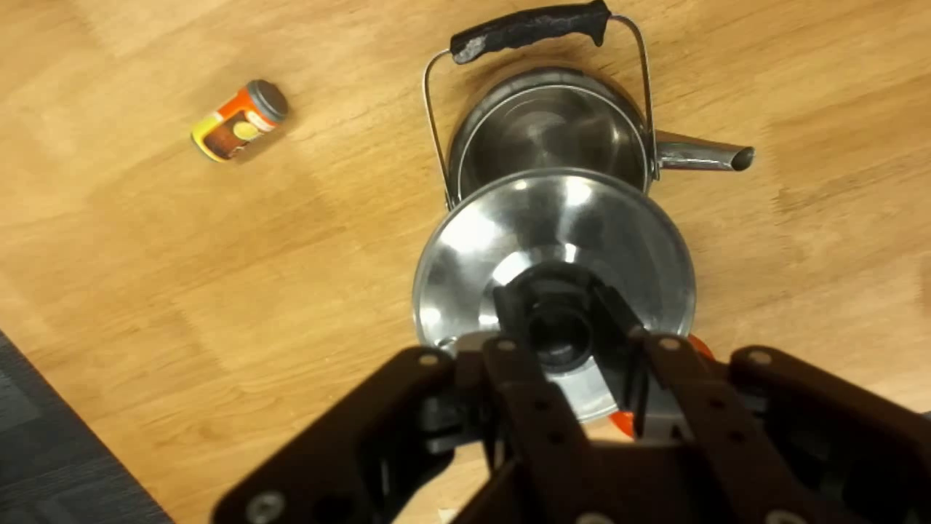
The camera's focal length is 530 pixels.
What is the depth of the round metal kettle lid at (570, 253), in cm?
17.6
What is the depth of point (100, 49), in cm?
32.8
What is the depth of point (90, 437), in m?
1.572
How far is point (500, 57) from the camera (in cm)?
31.8
